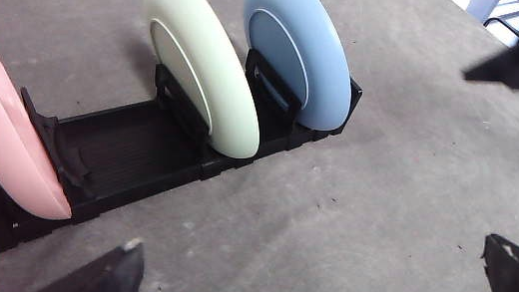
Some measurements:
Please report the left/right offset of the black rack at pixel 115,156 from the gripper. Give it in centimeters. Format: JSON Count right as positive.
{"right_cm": -21.0}
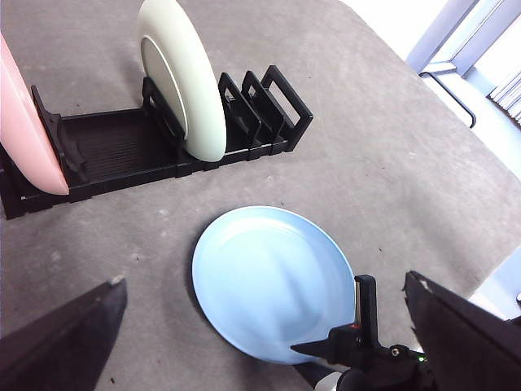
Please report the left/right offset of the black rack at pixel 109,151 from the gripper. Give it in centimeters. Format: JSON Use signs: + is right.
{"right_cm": -20.2}
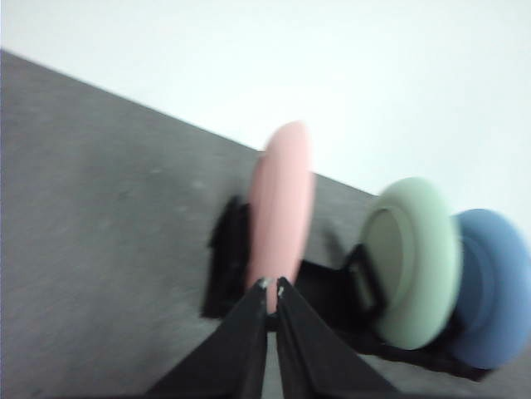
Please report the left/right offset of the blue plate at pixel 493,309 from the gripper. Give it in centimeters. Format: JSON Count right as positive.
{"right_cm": 24.4}
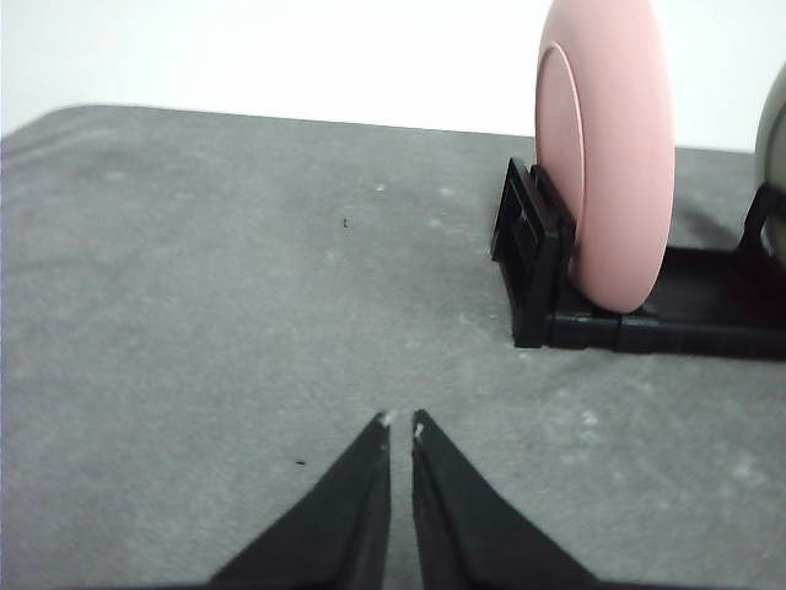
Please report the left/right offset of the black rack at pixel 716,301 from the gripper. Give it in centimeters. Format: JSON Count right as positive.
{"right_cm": 22.2}
